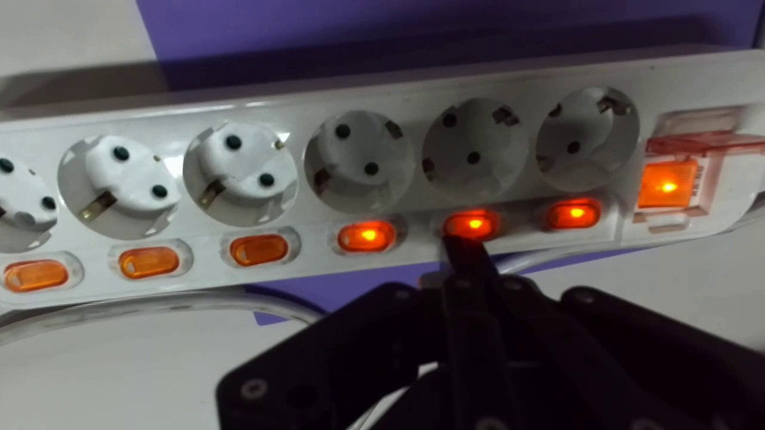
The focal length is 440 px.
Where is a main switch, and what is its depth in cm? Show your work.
Position in the image: (668, 184)
Endpoints: (641, 184), (697, 183)
Span in pixels = √((697 − 641)² + (184 − 183)²) = 56 px
Actual span ≈ 2.2 cm
Distance from the camera = focal length × actual span / span in pixels = 440 × 2.2 / 56 = 17.3 cm
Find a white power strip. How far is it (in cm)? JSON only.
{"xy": [311, 263], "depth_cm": 17.6}
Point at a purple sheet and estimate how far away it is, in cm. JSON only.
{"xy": [419, 24], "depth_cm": 17.5}
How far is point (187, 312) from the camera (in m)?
0.223
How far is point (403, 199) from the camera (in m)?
0.167
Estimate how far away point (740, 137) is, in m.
0.154
